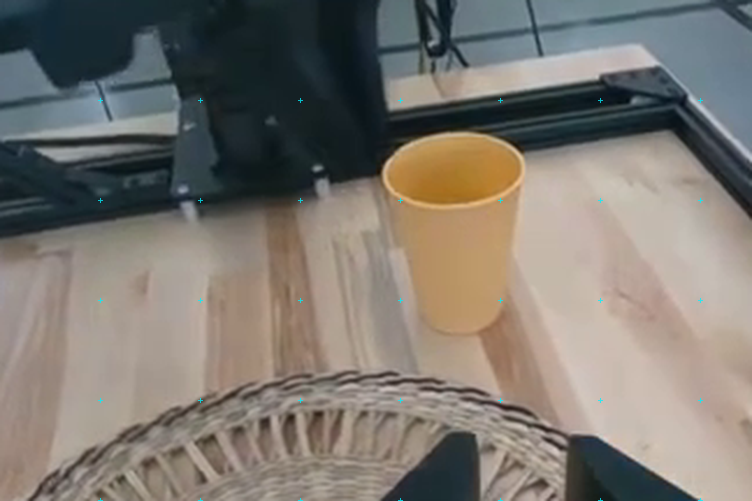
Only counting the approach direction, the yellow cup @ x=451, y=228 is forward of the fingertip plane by 0.316 m.
